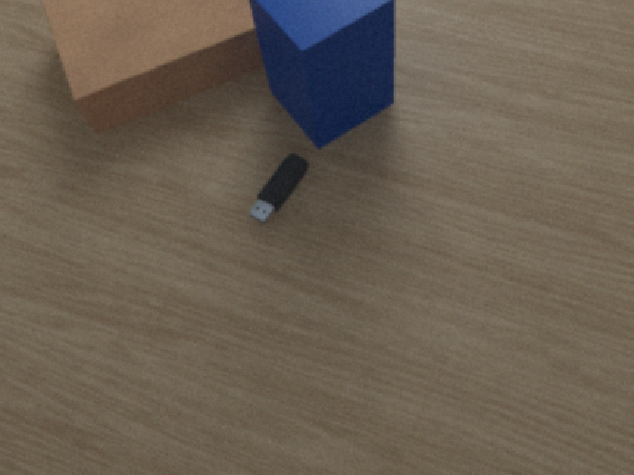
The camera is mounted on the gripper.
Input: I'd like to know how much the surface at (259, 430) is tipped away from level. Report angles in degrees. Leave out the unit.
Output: 0
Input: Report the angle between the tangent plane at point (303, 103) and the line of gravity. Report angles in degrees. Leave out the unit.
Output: 0
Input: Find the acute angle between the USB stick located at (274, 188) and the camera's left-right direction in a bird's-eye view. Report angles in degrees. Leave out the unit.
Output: 57
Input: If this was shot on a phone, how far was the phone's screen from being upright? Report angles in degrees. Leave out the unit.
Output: 63
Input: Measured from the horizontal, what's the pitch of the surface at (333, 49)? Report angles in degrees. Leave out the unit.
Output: 90
